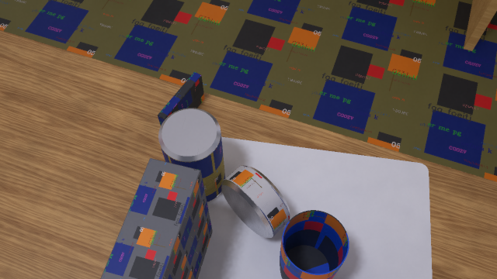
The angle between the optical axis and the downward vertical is 30 degrees.
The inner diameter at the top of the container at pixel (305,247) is 0.06m.
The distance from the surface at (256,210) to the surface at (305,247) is 0.10m.
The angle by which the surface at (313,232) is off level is 88 degrees.
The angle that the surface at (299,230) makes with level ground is 88 degrees.
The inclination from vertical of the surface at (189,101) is 0 degrees.
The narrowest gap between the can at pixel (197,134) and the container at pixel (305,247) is 0.10m.
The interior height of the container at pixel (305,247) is 0.10m.
